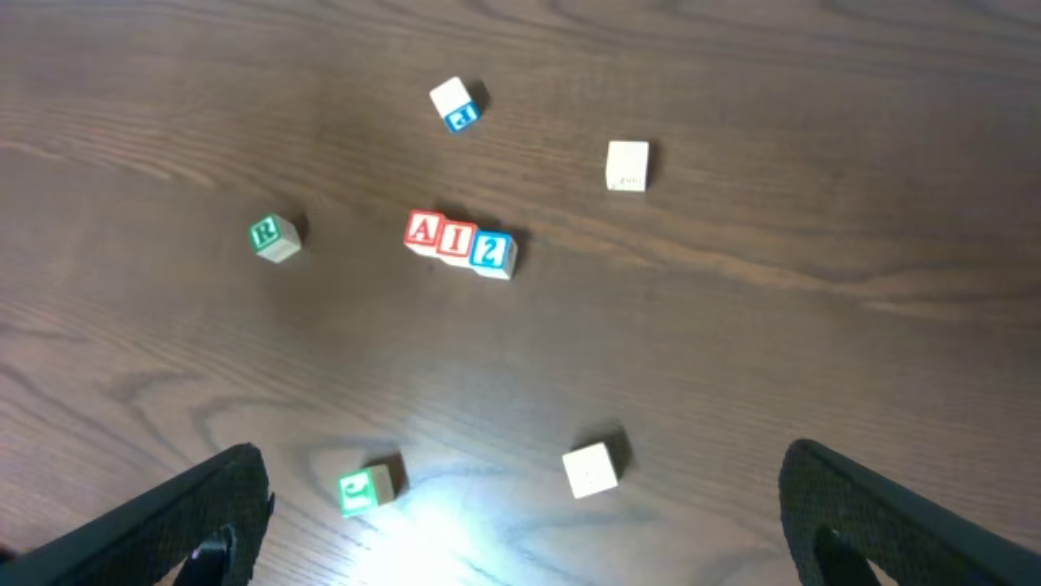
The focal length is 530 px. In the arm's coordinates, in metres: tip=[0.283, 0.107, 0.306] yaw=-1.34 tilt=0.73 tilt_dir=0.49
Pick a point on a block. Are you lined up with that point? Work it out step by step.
Block: at (588, 463)
Where the gripper would land if lowered vertically: (613, 451)
Error right in the picture ≈ -0.016 m
Error up in the picture ≈ -0.008 m
Picture right, in the arm's axes = (cos(yaw), sin(yaw)) = (cos(-1.34), sin(-1.34)) = (0.229, -0.973)
Picture up, in the arm's axes = (-sin(yaw), cos(yaw)) = (0.973, 0.229)
Move = error right × picture right + error up × picture up = -0.016 × (0.229, -0.973) + (-0.008) × (0.973, 0.229) = (-0.011, 0.014) m
Goal = tip + move = (0.283, 0.107) + (-0.011, 0.014) = (0.272, 0.121) m
Distance to move = √((-0.011)² + 0.014²) = 0.018 m
Lined up (within 0.02 m)? 0.018 < 0.02, so yes
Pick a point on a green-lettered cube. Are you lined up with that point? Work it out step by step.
Green-lettered cube: at (272, 233)
Where the gripper would land if lowered vertically: (613, 451)
Error right in the picture ≈ -0.290 m
Error up in the picture ≈ 0.182 m
Picture right, in the arm's axes = (cos(yaw), sin(yaw)) = (cos(-1.34), sin(-1.34)) = (0.229, -0.973)
Picture up, in the arm's axes = (-sin(yaw), cos(yaw)) = (0.973, 0.229)
Move = error right × picture right + error up × picture up = -0.290 × (0.229, -0.973) + 0.182 × (0.973, 0.229) = (0.111, 0.324) m
Goal = tip + move = (0.283, 0.107) + (0.111, 0.324) = (0.394, 0.431) m
Distance to move = √(0.111² + 0.324²) = 0.342 m
Lined up (within 0.02 m)? 0.342 ≥ 0.02, so no
